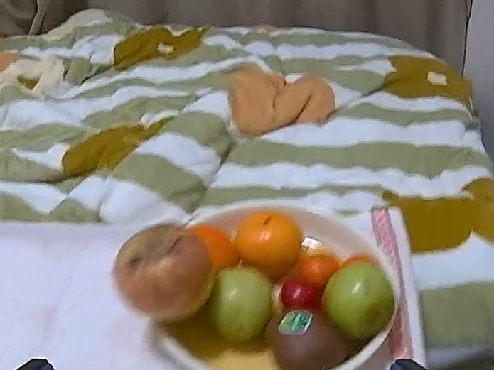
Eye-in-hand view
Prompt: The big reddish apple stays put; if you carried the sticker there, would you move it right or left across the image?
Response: left

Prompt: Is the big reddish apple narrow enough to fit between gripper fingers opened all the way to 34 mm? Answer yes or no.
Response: no

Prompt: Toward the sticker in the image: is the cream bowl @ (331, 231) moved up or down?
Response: down

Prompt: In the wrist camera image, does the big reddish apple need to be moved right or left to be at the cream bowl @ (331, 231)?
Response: right

